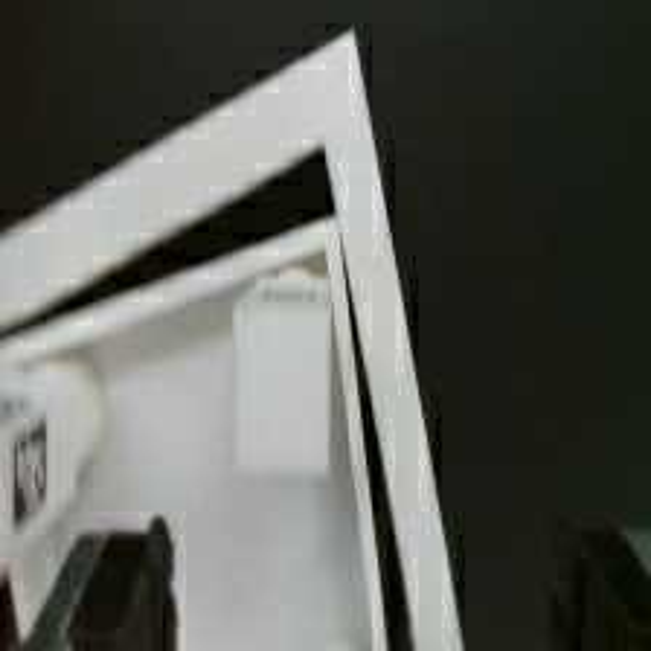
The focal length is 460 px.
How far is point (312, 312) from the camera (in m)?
0.14
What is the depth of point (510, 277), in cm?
23.3
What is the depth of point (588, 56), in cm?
22.6
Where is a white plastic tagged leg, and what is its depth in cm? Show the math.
Location: (283, 326)
Edges: (236, 372), (329, 372)
Apparent size = 329 − 236 = 93 px
Actual size ≈ 2.9 cm
Distance = focal length × actual size ÷ apparent size = 460 × 2.9 ÷ 93 = 14.3 cm
